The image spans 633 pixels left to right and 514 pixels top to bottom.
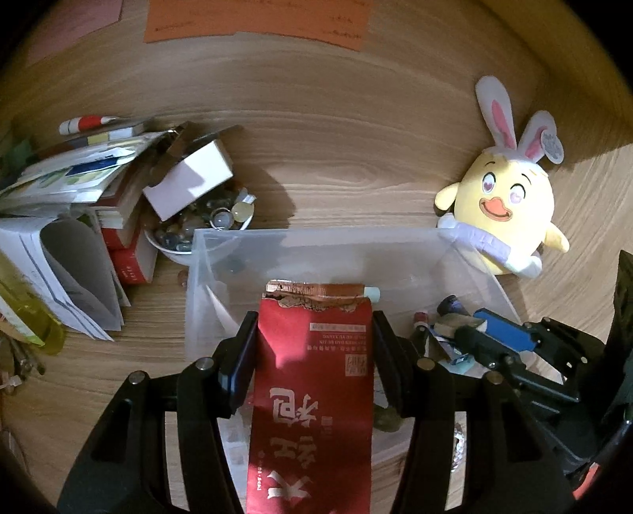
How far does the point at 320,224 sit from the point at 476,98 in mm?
294

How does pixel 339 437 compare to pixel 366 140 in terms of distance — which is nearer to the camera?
pixel 339 437

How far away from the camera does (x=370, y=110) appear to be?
0.753 feet

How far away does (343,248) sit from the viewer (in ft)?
0.671

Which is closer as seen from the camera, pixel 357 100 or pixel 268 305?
pixel 268 305

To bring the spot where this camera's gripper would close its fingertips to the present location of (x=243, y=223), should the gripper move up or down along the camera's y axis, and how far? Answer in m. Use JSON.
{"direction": "up", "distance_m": 0.063}

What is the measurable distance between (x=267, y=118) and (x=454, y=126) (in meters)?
0.245

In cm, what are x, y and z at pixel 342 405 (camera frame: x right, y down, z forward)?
(1.2, 6.5, 9.0)

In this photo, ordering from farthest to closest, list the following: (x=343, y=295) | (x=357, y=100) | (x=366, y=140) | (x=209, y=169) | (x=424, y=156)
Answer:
(x=424, y=156) > (x=366, y=140) > (x=357, y=100) > (x=209, y=169) > (x=343, y=295)

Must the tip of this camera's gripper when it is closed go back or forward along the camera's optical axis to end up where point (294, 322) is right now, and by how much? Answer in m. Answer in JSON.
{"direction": "back", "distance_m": 0.026}

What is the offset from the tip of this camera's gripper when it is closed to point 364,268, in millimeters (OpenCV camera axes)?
(48, -22, 106)

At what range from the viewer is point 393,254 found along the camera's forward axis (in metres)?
0.230

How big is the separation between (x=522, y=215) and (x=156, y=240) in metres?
0.395

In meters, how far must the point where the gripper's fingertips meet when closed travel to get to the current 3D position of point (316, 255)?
0.080

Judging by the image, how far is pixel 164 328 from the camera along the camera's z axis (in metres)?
0.178

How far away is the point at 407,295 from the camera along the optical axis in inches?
9.96

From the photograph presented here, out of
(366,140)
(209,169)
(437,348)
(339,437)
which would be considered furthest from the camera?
(366,140)

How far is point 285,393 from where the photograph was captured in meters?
0.092

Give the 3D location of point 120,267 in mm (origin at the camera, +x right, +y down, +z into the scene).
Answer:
(-171, 10, 161)

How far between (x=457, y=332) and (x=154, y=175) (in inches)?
9.50

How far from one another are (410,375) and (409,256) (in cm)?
18.5

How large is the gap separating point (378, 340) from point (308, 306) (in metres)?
0.035

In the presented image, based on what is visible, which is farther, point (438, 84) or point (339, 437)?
point (438, 84)

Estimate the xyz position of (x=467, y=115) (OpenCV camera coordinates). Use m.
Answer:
(0.209, -0.193, 0.245)

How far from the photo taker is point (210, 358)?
7.9 centimetres

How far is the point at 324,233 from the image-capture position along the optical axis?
0.184 meters

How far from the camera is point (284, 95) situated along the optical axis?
0.653ft
